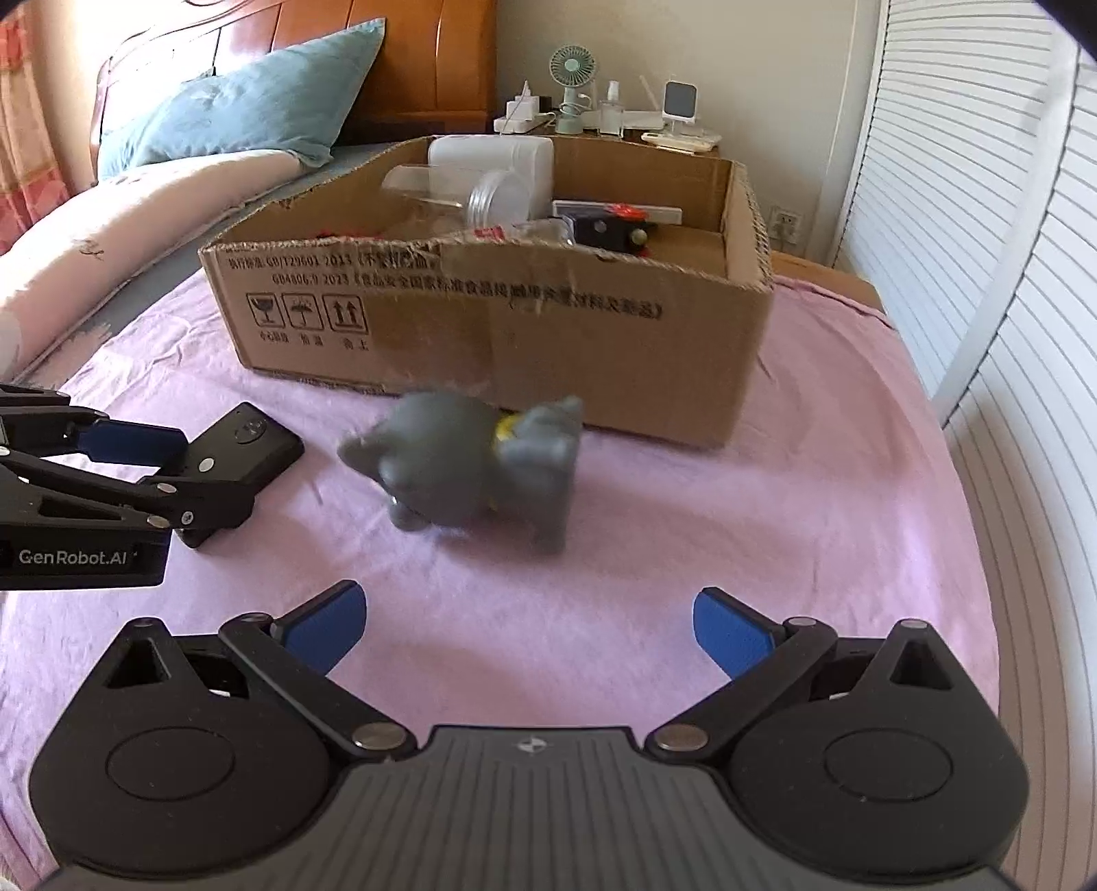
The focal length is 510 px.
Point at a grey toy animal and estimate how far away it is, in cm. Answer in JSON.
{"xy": [451, 459], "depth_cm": 15.1}
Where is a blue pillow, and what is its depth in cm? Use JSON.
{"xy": [291, 100], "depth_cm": 74.7}
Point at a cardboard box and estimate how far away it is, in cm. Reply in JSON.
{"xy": [657, 341], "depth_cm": 16.8}
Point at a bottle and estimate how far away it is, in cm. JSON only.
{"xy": [611, 112], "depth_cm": 86.9}
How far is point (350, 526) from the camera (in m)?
0.179
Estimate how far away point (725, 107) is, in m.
0.898
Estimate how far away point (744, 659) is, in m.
0.101
